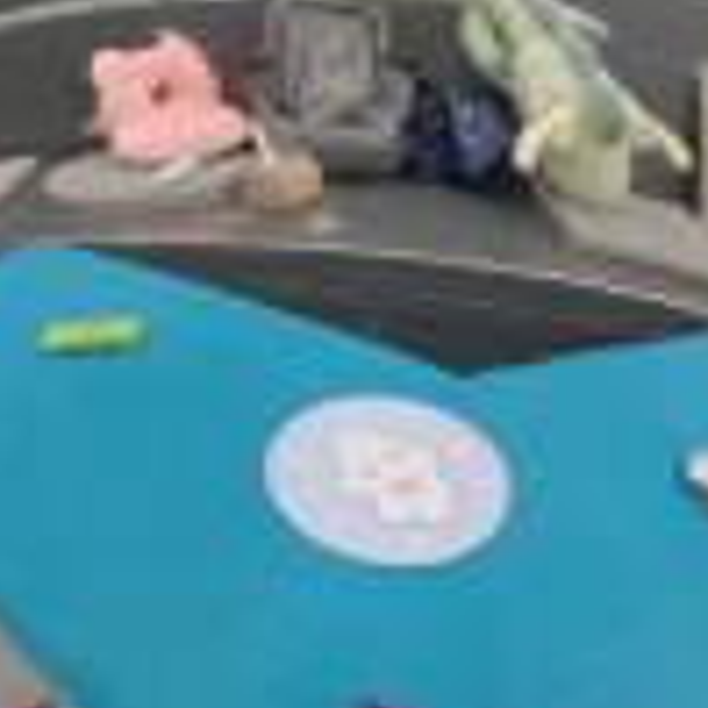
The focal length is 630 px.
Q1. Work out how far the long pale soft toy located at (468, 17) is from the camera's viewpoint. Use cm. Digits only.
A1. 123.7

Q2. Work out how far the spot at (196, 361) is from the camera's viewpoint. Use cm. Digits only.
A2. 63.4

Q3. Work out how far the teal desk mat located at (196, 482) is from the camera's viewpoint. Use cm. Digits only.
A3. 47.6

